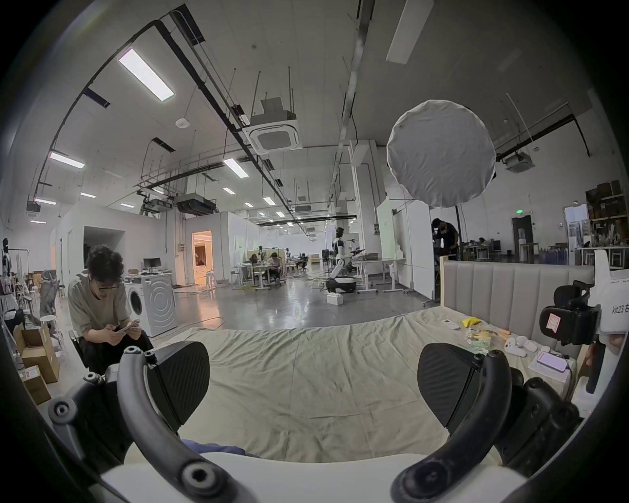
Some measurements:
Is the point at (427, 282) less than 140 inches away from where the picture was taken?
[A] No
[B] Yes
[B] Yes

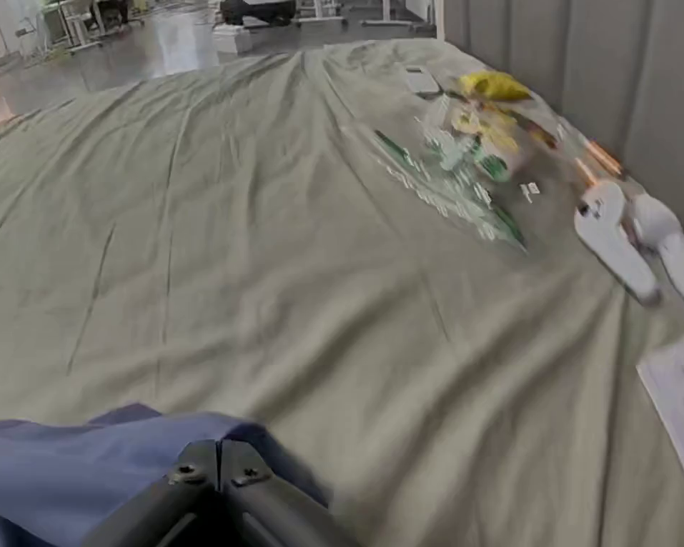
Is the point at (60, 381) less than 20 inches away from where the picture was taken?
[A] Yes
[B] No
[A] Yes

